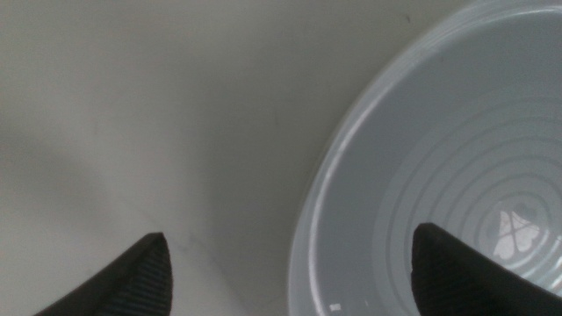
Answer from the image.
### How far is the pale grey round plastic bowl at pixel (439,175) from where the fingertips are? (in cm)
6.3 cm

